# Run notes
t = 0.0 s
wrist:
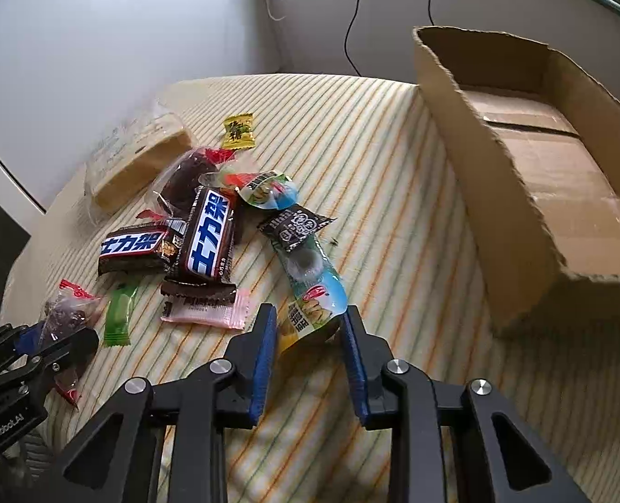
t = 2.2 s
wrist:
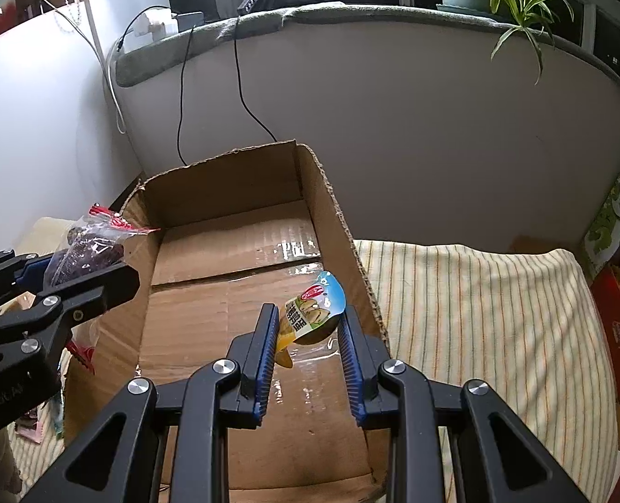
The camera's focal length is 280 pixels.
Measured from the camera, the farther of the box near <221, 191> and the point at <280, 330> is the box near <221, 191>.
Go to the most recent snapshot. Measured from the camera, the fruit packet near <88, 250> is 102mm away.
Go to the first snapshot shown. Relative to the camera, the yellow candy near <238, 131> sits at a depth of 219mm.
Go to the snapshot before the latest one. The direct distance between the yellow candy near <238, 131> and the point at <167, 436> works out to 226mm.
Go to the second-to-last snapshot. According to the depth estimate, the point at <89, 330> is 131mm from the camera.
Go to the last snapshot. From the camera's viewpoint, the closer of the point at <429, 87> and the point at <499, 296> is the point at <499, 296>.
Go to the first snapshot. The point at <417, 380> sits 72mm from the camera.
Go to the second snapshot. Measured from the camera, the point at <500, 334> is 163mm away.
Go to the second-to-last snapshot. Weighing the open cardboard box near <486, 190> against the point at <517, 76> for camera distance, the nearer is the open cardboard box near <486, 190>.
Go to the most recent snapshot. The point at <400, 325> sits 181mm from the camera.
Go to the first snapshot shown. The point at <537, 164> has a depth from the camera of 149mm.
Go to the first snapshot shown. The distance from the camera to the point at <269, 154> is 205mm.
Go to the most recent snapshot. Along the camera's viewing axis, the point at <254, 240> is 244mm out.
